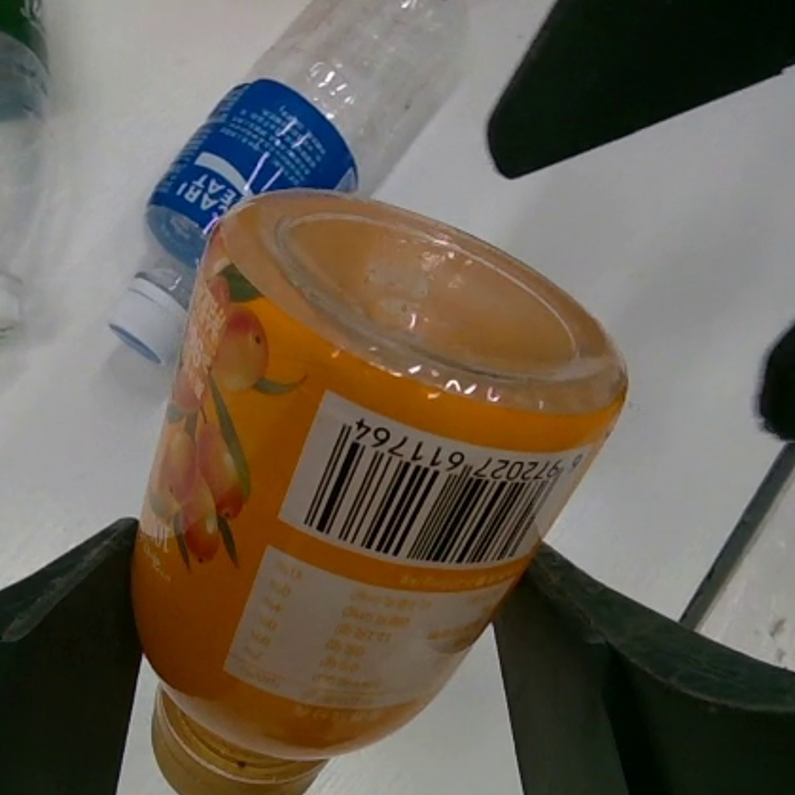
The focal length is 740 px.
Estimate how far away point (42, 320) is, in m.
0.309
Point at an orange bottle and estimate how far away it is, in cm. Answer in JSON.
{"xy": [396, 402], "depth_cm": 8.1}
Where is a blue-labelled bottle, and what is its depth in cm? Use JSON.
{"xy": [345, 89], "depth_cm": 29.5}
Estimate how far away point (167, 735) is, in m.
0.136
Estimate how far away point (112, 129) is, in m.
0.331
